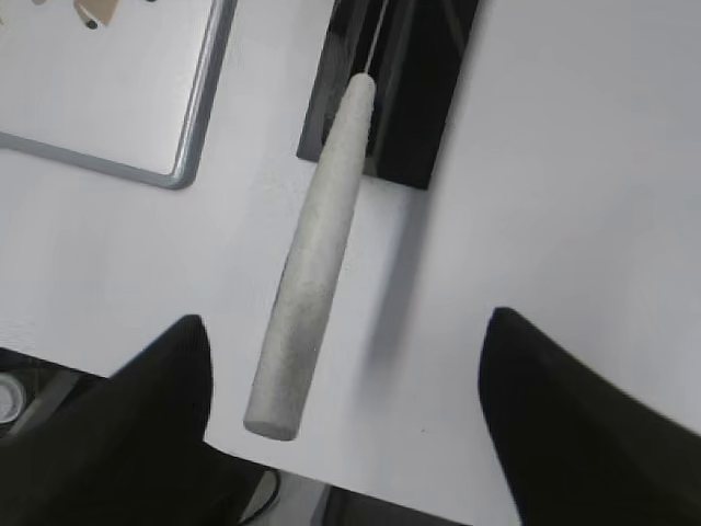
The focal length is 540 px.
Prompt: Distance and direction, both horizontal and vertical, from the gripper's aim to the knife handle @ column 312, row 252, in centimetres?
Response: Left by 1.0 centimetres; up by 0.0 centimetres

Prompt: What's the approach-axis offset to the knife handle @ column 312, row 252 from the fingertips, in centimetres?
Response: 5.4 centimetres

